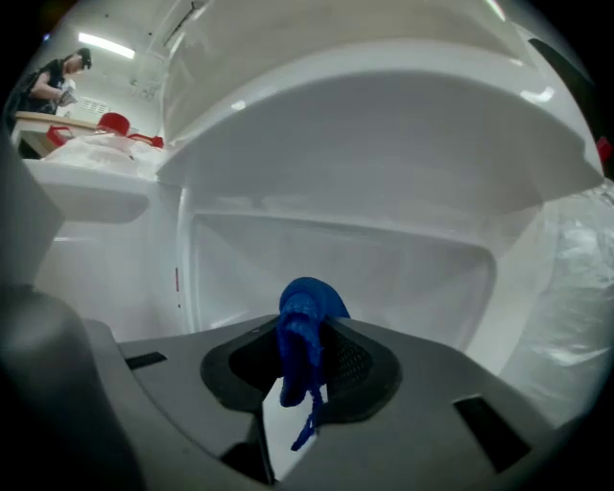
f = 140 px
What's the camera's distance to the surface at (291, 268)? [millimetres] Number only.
227
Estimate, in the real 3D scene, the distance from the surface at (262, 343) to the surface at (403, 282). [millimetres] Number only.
188
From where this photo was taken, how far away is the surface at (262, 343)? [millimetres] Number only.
70
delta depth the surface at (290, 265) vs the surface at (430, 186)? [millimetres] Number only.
79
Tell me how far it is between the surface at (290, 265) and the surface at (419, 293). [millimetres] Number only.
196
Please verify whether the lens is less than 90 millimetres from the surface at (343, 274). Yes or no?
No.
